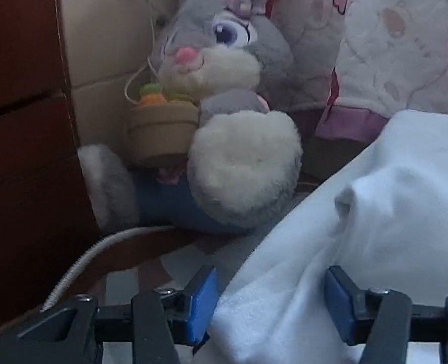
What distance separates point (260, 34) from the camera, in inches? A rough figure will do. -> 19
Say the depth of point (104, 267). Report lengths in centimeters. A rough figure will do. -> 34
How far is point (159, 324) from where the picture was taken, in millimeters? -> 82
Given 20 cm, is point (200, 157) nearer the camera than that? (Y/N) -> N
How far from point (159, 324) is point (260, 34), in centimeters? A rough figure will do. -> 48
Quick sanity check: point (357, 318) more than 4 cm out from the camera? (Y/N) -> Y
